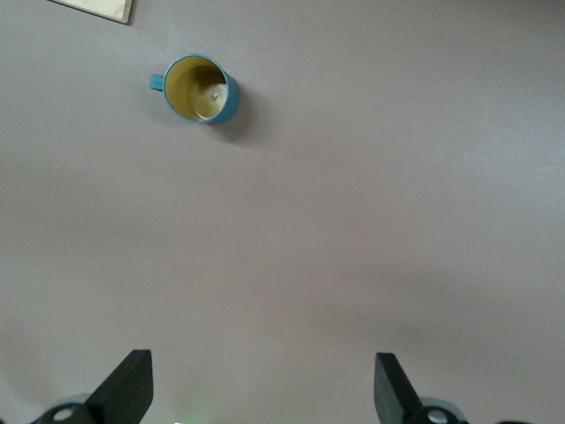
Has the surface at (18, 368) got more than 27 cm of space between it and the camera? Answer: Yes
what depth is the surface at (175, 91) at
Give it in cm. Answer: 50.1 cm
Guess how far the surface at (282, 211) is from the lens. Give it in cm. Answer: 57.9 cm
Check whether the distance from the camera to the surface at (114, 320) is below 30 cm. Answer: No
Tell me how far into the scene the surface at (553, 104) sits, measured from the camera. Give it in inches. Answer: 20.6 in
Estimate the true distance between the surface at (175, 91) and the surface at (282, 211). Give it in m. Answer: 0.223 m
